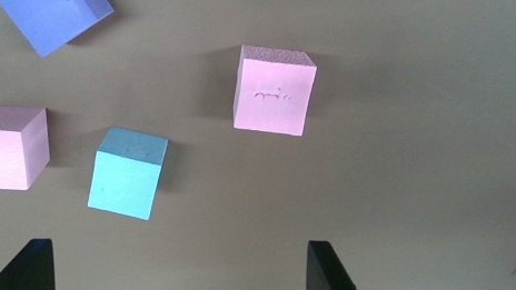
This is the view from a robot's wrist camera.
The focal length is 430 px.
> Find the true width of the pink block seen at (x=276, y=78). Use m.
0.062 meters
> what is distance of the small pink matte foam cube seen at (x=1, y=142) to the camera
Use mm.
383 millimeters
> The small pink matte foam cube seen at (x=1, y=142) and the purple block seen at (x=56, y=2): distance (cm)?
13.8 centimeters
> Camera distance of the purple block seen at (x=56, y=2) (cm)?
34.4 centimeters
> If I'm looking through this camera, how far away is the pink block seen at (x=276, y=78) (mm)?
361 millimeters
